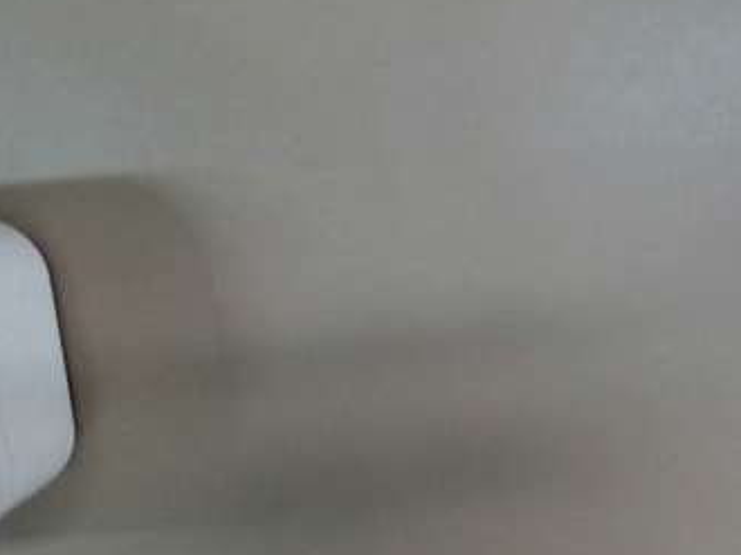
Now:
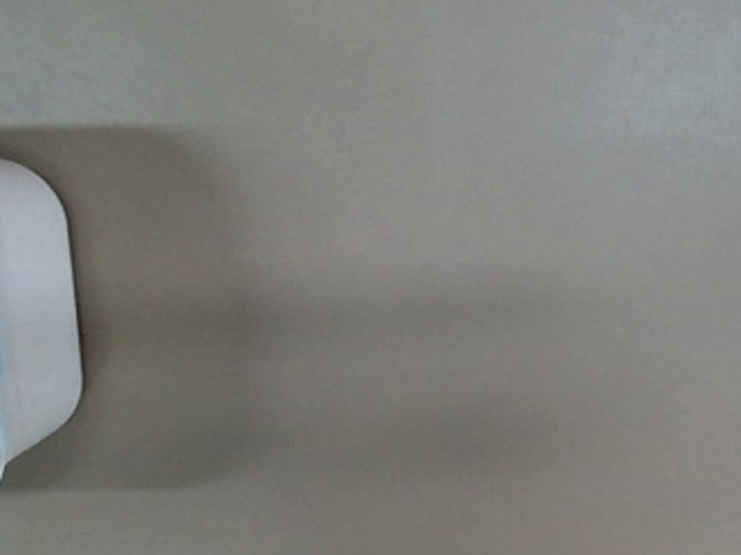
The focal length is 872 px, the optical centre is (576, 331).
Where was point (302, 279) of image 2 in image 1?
[282, 314]
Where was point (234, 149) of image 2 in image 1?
[207, 191]
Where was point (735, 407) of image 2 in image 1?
[723, 411]
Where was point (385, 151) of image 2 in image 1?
[354, 181]
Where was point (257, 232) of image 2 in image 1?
[234, 271]
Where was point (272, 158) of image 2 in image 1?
[244, 197]
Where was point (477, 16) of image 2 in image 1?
[434, 41]
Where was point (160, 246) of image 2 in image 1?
[141, 291]
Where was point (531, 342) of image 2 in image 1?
[513, 360]
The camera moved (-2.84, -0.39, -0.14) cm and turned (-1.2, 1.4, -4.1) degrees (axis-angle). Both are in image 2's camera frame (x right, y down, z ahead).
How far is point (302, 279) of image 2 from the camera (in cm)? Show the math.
In image 1: (282, 314)
Lens distortion: small
Without the rotation = (282, 314) rotated by (1.2, -1.4, 4.1) degrees = (260, 274)
Shift in x = 260 - 302 = -42 px
Pixels from centre = 260 - 576 = -316 px
Depth = (focal length * move right - pixels from centre * move ahead) / shift = (872 * (-2.84) - (-316) * (-0.14)) / (-42) = (-2476.48 - 44.24) / (-42) = -2520.72 / (-42) = 60.0 cm
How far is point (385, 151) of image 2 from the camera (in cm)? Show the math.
In image 1: (354, 181)
Lens distortion: small
Without the rotation = (354, 181) rotated by (1.2, -1.4, 4.1) degrees = (342, 145)
Shift in x = 342 - 385 = -43 px
Pixels from centre = 342 - 576 = -234 px
Depth = (focal length * move right - pixels from centre * move ahead) / shift = (872 * (-2.84) - (-234) * (-0.14)) / (-43) = (-2476.48 - 32.76) / (-43) = -2509.24 / (-43) = 58.4 cm
